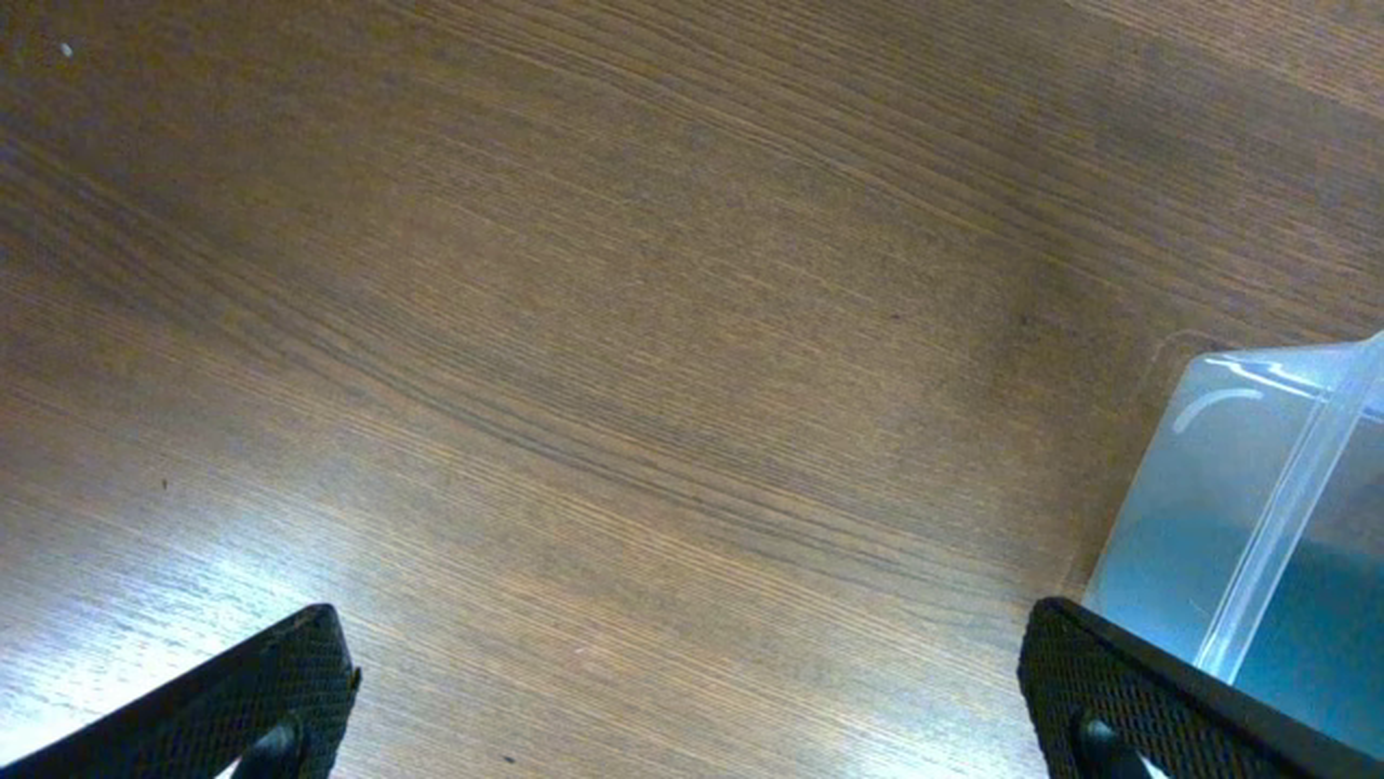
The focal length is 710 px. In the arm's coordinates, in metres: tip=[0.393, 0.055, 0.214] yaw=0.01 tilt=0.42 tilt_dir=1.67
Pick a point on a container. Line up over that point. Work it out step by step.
Container: at (1238, 576)
Where the gripper would land: (709, 446)
Gap right in the picture ≈ 0.163 m
Gap up in the picture ≈ -0.027 m
Picture right, in the arm's axes = (cos(yaw), sin(yaw)) = (cos(0.01), sin(0.01)) = (1.000, 0.010)
Picture up, in the arm's axes = (-sin(yaw), cos(yaw)) = (-0.010, 1.000)
Move = gap right × picture right + gap up × picture up = 0.163 × (1.000, 0.010) + (-0.027) × (-0.010, 1.000) = (0.163, -0.025) m
Target = tip + move = (0.393, 0.055) + (0.163, -0.025) = (0.556, 0.030) m
Length of the move = √(0.163² + (-0.025)²) = 0.165 m
Lined up to begin with (within 0.02 m)? 0.165 ≥ 0.02, so no
